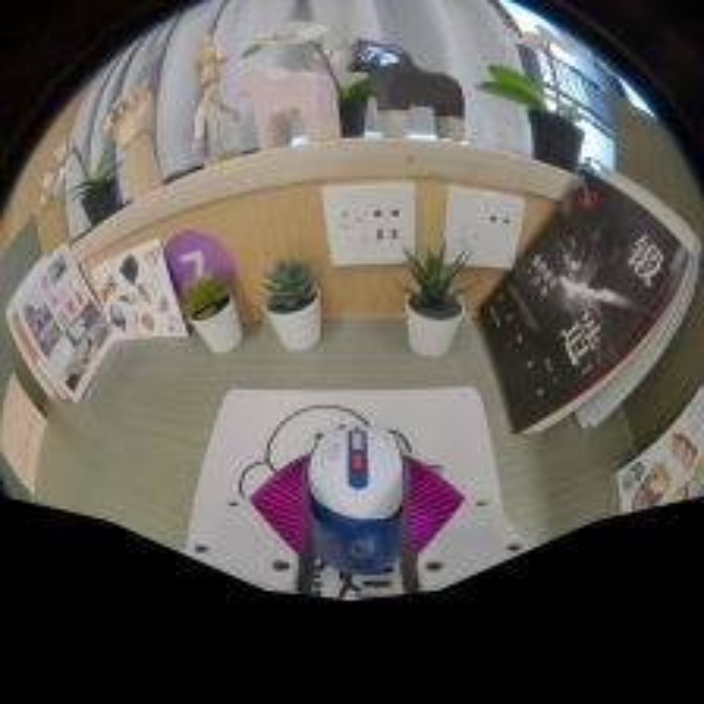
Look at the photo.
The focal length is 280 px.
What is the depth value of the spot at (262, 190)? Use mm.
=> Its depth is about 230 mm.
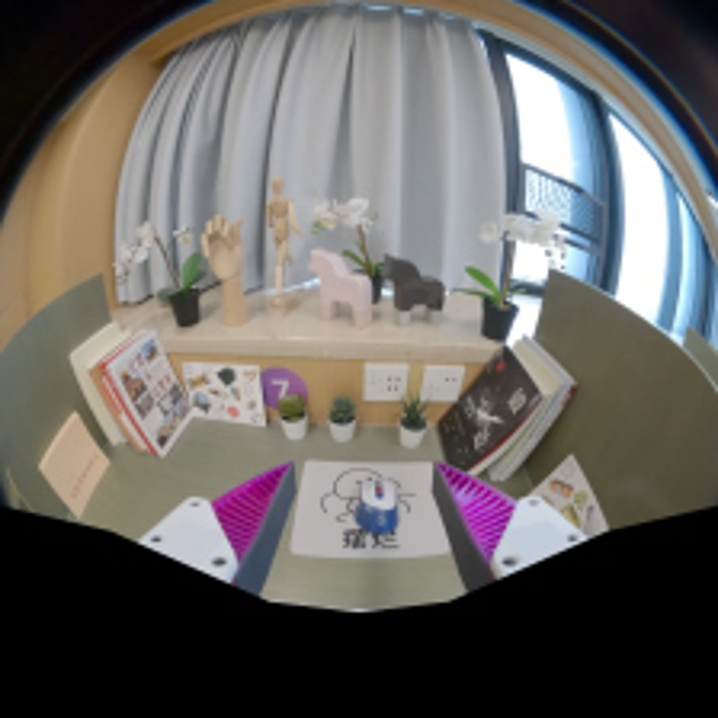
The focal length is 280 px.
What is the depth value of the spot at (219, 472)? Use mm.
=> Its depth is about 477 mm.
